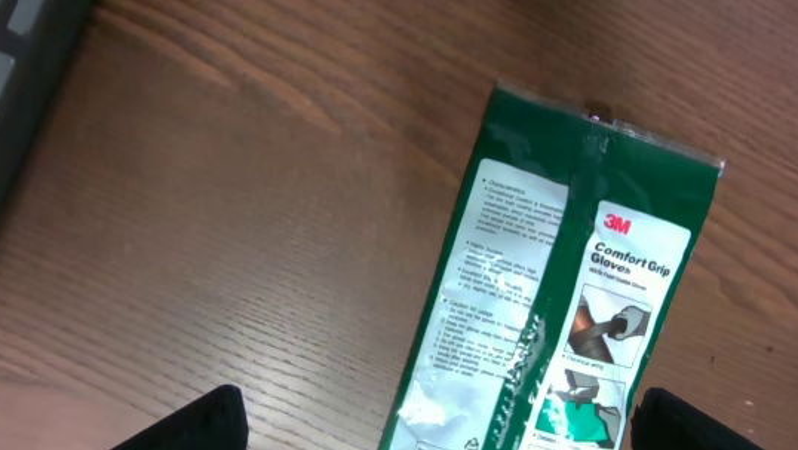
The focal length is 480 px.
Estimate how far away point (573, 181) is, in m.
0.264
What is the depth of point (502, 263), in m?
0.261
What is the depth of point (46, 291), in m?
0.250
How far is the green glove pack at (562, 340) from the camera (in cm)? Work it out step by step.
Physical span: about 13.4 cm
Endpoints: (429, 296), (643, 367)
Apparent span = sqrt((643 - 429)^2 + (367 - 296)^2) = 225 px
Distance = focal length * physical span / apparent span = 480 * 13.4 / 225 = 28.6 cm
